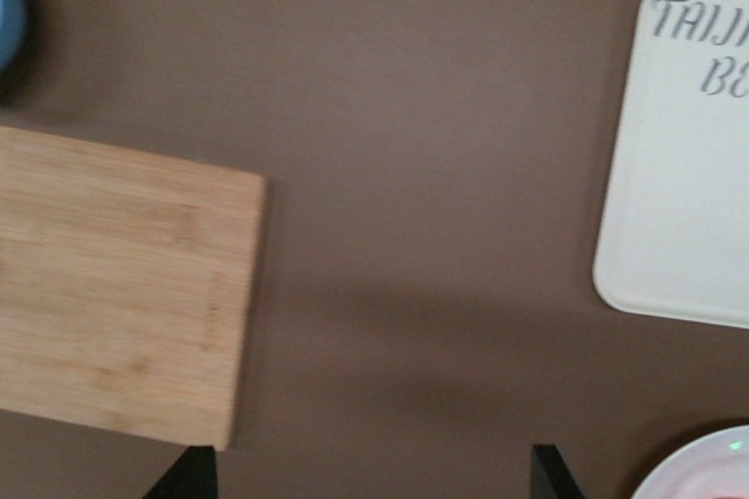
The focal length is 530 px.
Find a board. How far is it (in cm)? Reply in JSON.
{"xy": [116, 254], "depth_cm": 43.0}
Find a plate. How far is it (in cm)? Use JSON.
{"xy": [723, 228], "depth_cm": 42.0}
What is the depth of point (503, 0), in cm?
41.0
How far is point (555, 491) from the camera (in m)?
0.122
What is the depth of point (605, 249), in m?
0.423
